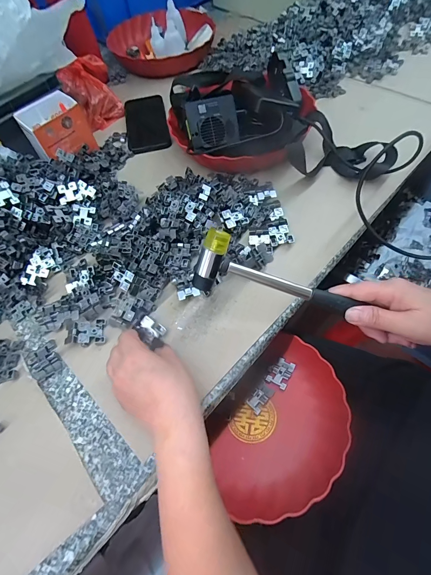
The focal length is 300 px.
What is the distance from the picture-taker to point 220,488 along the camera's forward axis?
39.7 cm

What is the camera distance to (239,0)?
2.664ft

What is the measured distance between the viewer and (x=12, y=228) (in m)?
0.413

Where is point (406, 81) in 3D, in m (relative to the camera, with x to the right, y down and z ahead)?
(0.378, -0.407, 0.594)

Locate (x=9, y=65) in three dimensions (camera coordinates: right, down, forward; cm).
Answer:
(-28.9, -31.3, 42.2)

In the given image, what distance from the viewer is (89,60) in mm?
585

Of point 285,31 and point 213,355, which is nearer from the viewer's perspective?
point 213,355

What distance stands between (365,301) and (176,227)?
0.810 feet

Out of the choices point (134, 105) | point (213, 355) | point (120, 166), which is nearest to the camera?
point (213, 355)

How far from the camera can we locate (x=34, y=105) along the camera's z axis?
473 mm

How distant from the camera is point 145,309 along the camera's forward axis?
0.382m

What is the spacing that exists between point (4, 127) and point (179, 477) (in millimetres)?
554

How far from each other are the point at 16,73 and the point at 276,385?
603 mm

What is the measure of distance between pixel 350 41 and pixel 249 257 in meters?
0.591

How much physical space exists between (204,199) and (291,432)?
1.136 feet

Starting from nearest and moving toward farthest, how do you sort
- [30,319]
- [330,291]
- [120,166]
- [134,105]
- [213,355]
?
1. [330,291]
2. [213,355]
3. [30,319]
4. [120,166]
5. [134,105]

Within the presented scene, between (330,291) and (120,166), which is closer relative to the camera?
(330,291)

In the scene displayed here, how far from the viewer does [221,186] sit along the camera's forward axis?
47.0cm

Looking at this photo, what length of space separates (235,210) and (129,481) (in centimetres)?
34.8

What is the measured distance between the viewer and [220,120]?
18.06 inches

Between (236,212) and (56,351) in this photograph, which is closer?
(56,351)

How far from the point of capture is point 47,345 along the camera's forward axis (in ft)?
1.213

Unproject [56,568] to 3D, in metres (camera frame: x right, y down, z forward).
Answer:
(-0.142, 0.252, 0.268)
